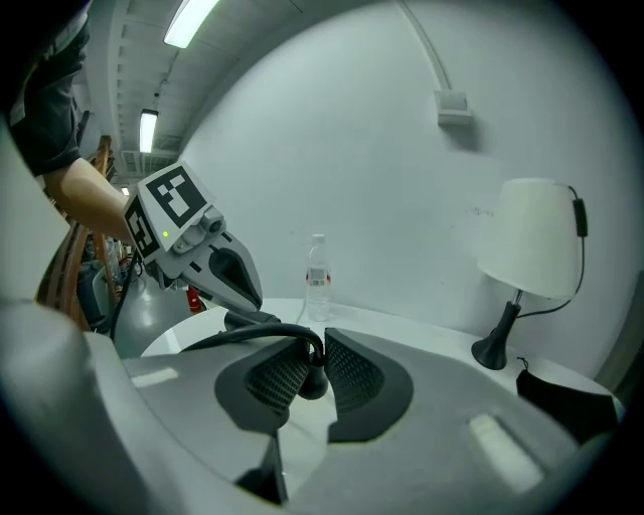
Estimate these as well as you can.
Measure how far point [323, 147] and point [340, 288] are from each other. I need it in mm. About 468 millimeters, straight-line.
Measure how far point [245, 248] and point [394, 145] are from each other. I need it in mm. About 433 millimeters, straight-line.
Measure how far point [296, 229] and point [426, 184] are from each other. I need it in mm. About 433 millimeters, straight-line.
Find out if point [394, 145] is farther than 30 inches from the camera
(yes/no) No
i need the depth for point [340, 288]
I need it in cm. Depth: 49.1 centimeters.
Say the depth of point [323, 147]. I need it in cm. 43.6 centimeters.
